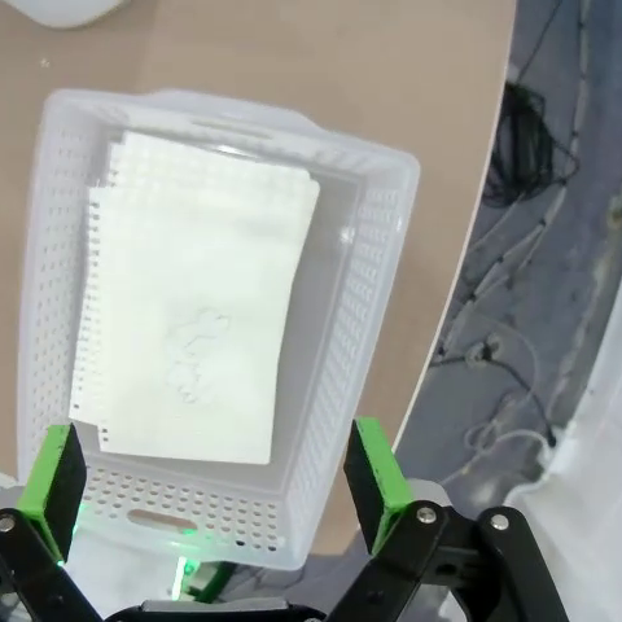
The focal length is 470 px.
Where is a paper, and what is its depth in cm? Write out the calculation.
Position in the image: (198, 230)
Edge pixels: (86, 286), (284, 322)
Span in the image = √((284 - 86)² + (322 - 286)²) = 201 px
Actual span ≈ 14.7 cm
Distance = focal length × actual span / span in the image = 470 × 14.7 / 201 = 34.4 cm
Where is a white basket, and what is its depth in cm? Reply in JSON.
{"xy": [253, 515], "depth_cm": 35.6}
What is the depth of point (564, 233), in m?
1.178
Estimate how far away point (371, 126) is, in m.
0.306
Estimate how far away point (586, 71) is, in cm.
103.9
